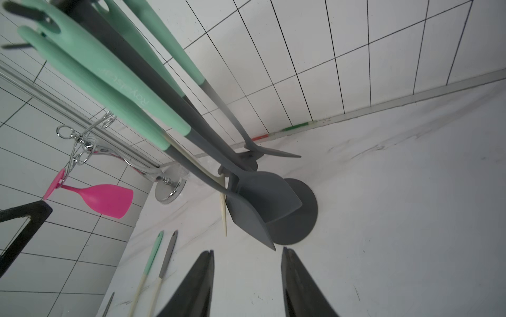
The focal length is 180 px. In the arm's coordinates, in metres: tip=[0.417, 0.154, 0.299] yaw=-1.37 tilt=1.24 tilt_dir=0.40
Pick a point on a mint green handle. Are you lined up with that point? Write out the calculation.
Mint green handle: at (71, 36)
Where the gripper would land, going straight down: (336, 304)
Error right in the image ≈ -0.058 m
Error up in the image ≈ 0.097 m
Image right, in the arm's axes = (cos(yaw), sin(yaw)) = (cos(-1.37), sin(-1.37)) = (0.199, -0.980)
Image up, in the arm's axes = (-sin(yaw), cos(yaw)) = (0.980, 0.199)
Move = error right × image right + error up × image up = -0.058 × (0.199, -0.980) + 0.097 × (0.980, 0.199) = (0.084, 0.076) m
New position = tip + move = (0.417, 0.154) + (0.084, 0.076) = (0.501, 0.230) m
Distance to move = √(0.084² + 0.076²) = 0.113 m
Lined up (within 0.02 m)? 0.113 ≥ 0.02, so no
